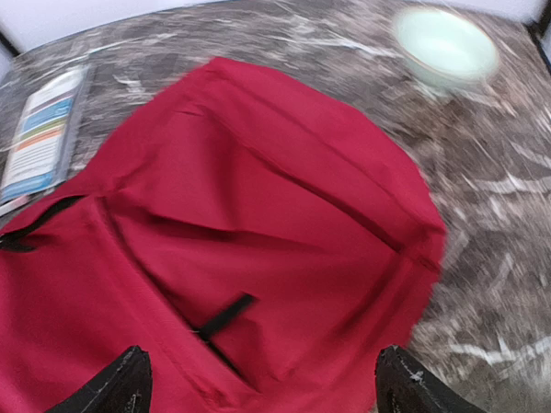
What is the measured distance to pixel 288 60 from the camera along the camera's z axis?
37.5 cm

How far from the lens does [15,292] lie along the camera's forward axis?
20.7 centimetres

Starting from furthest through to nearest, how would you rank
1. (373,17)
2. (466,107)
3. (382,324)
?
(373,17) > (466,107) > (382,324)

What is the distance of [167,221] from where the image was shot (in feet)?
0.87

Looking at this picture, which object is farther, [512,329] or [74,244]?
[74,244]

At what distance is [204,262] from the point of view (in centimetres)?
23.4

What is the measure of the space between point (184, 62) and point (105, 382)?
431mm

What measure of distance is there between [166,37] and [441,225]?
0.48m

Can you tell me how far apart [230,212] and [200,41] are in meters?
0.31

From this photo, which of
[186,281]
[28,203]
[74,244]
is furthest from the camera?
[28,203]

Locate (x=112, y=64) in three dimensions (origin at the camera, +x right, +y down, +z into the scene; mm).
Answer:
(-268, -236, 439)

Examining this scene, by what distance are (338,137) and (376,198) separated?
5.8 cm

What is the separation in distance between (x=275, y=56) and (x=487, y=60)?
265 millimetres

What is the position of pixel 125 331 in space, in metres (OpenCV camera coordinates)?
(-0.128, 0.108, 0.236)

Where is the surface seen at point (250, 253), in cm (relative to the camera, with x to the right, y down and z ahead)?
(-1.9, 3.5, 23.6)

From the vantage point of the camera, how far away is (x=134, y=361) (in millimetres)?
82

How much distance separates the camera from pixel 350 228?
0.23m

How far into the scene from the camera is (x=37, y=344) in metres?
0.19

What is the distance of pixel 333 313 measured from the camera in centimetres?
21.4

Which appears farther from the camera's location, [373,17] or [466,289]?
[373,17]

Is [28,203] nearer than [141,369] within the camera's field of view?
No

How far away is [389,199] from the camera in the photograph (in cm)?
23.0

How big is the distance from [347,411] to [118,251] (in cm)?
22.6
